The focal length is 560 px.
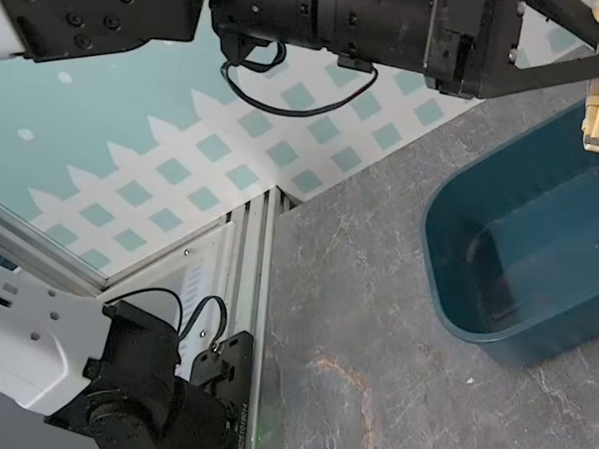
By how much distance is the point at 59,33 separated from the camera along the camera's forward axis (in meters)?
0.288

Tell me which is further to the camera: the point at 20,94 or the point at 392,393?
the point at 20,94

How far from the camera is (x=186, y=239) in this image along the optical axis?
0.824 m

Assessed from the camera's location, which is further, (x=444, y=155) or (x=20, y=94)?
(x=20, y=94)

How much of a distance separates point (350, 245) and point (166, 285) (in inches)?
10.76

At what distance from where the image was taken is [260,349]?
0.592 metres

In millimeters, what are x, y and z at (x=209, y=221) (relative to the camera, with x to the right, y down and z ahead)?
(-106, -4, 808)

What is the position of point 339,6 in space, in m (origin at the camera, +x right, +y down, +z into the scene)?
(0.020, -0.095, 0.265)

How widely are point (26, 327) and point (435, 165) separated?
37.2 cm

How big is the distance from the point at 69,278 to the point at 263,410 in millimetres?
421

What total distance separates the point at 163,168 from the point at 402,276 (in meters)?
0.357

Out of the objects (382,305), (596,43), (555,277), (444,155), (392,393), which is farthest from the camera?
(444,155)

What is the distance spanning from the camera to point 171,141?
0.732 meters

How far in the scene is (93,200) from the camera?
2.608ft

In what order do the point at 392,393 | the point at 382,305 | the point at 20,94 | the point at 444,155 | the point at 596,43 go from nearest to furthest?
the point at 596,43, the point at 392,393, the point at 382,305, the point at 444,155, the point at 20,94

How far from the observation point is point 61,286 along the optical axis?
0.861 m

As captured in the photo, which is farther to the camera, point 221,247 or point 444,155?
point 221,247

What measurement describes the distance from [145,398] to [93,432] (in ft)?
0.129

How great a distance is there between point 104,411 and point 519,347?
29.2cm

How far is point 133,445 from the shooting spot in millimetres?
473

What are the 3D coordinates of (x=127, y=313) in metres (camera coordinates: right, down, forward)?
(-0.119, 0.062, 0.477)

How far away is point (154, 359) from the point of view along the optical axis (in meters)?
0.470

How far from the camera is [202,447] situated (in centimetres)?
50.6
